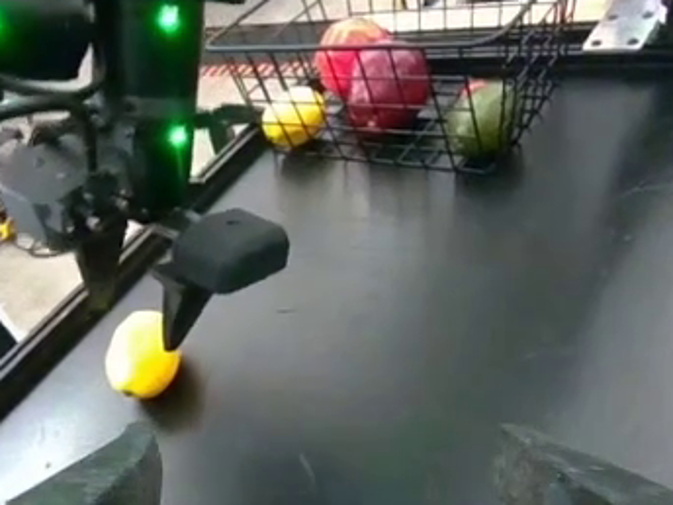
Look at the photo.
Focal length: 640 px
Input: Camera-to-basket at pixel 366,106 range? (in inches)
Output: 23.0
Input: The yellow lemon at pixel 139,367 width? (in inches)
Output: 1.9
